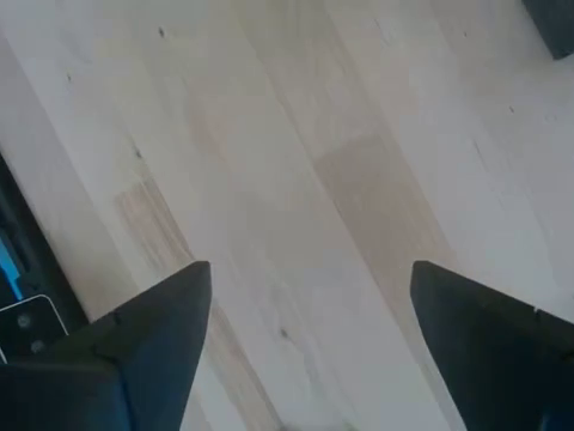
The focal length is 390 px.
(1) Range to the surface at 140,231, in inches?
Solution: 9.8in
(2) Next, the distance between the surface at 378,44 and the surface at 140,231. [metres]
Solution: 0.182m
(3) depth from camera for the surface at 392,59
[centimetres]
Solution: 21.0cm
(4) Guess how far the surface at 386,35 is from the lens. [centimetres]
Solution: 20.9cm
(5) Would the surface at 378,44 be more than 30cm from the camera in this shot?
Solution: no
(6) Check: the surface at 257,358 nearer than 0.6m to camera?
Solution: yes
